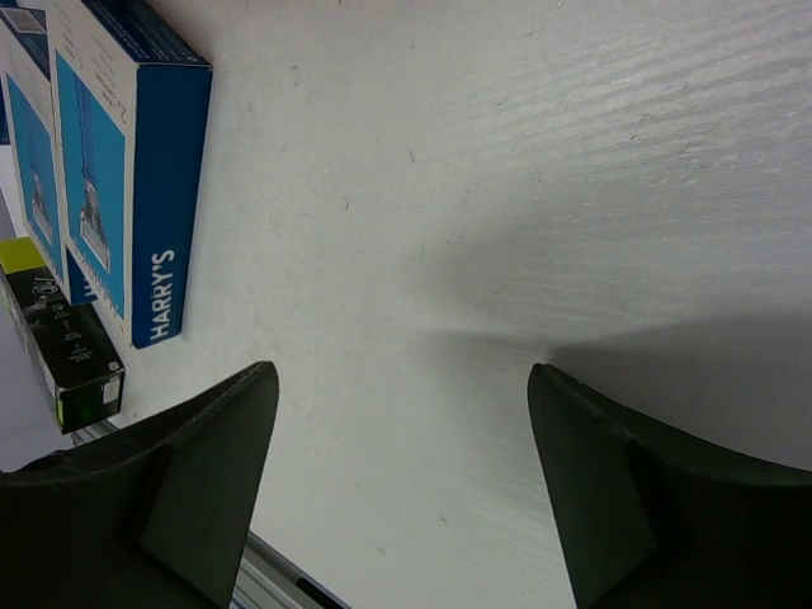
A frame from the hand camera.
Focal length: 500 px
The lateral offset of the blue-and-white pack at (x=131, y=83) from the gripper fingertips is 0.115 m to the left.
